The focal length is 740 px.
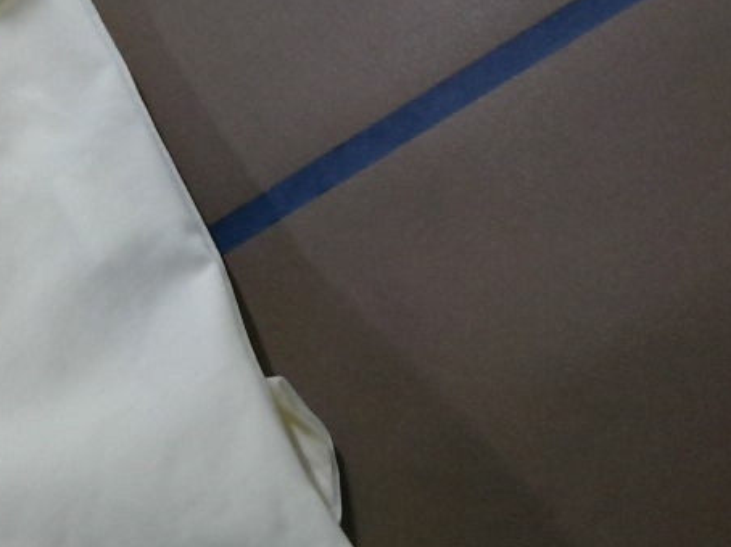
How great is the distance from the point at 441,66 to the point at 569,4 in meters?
0.039

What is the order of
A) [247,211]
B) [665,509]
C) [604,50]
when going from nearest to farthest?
[665,509]
[604,50]
[247,211]

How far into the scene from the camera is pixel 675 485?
0.176 metres

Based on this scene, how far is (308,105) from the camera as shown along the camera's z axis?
221 mm

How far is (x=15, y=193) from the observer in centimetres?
24.1

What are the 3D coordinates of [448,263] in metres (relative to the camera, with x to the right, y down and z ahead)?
(0.023, -0.003, 0.201)

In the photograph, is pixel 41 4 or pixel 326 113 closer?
pixel 326 113

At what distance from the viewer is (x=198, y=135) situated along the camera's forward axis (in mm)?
230

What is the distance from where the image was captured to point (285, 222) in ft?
0.711

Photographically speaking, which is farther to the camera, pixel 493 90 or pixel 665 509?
pixel 493 90

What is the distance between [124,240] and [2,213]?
0.046 m

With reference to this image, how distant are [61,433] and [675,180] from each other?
184 millimetres

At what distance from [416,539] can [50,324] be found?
12.4 centimetres

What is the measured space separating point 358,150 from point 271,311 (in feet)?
0.171

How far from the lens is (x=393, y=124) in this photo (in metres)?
0.212

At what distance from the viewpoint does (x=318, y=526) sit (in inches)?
7.62

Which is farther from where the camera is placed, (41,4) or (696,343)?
(41,4)

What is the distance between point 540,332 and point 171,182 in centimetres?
11.5

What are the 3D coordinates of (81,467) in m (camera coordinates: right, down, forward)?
(-0.080, 0.055, 0.216)

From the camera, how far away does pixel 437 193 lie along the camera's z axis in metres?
0.206

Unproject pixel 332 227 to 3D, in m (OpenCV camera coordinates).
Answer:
(-0.009, -0.013, 0.212)

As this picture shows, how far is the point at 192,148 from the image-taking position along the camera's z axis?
0.753ft

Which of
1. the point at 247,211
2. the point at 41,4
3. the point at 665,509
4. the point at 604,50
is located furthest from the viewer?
the point at 41,4
